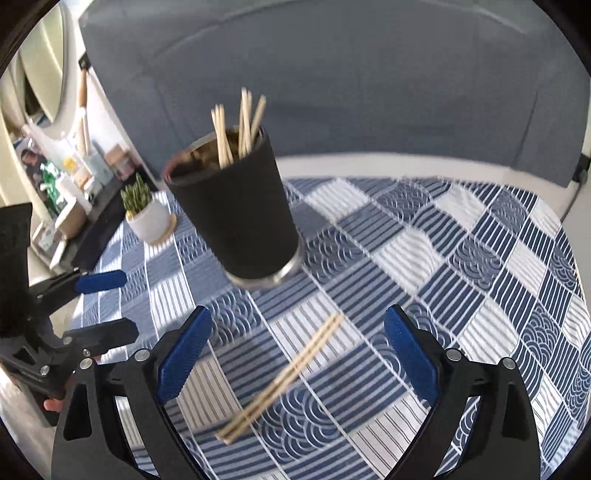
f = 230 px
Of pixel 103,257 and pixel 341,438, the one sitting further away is pixel 103,257.
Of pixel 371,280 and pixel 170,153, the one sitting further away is pixel 170,153.
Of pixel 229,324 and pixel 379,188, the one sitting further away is pixel 379,188.
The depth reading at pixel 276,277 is 26.9 centimeters.
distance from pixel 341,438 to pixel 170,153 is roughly 62.5 centimeters
